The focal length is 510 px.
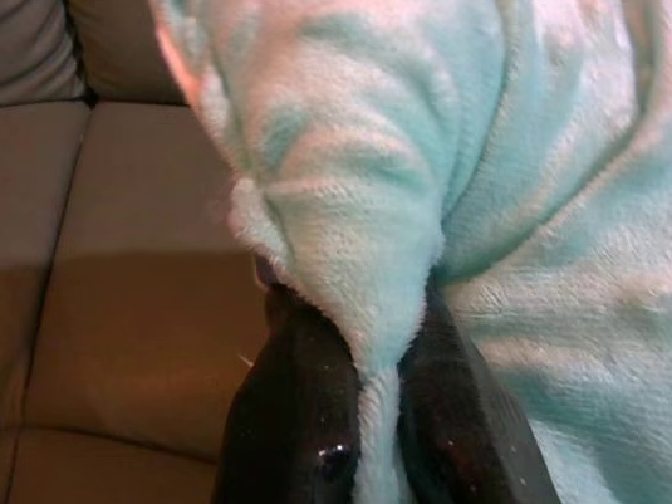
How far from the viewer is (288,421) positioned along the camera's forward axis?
6.0 cm

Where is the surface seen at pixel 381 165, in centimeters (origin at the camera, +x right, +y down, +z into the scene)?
(0.6, -1.2, 7.1)

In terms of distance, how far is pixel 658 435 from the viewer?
0.080 metres

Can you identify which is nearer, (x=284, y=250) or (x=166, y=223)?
(x=284, y=250)

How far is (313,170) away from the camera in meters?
0.072

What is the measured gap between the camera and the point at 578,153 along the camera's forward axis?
0.102m

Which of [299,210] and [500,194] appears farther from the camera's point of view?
[500,194]

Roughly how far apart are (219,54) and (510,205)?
6.2cm

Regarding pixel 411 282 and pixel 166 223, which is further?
pixel 166 223

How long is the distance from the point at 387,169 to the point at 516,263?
39mm

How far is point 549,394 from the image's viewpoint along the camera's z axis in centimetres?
8.6

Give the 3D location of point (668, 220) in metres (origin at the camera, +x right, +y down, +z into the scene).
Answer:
(0.061, -0.006, 0.095)

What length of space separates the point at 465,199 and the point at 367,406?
0.161 feet

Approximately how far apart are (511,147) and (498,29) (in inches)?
0.89

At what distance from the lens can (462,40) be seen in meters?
0.090

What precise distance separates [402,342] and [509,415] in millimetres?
16

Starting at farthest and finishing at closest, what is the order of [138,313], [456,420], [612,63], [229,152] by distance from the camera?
[138,313] → [612,63] → [229,152] → [456,420]

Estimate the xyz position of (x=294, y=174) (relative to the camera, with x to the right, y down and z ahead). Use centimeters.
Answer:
(-0.6, -1.1, 7.4)

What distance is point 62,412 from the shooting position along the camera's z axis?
1.040 ft

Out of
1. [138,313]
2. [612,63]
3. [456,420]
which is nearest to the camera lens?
[456,420]

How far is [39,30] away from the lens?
0.430 metres

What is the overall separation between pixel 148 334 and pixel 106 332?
30 mm

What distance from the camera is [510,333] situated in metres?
0.092
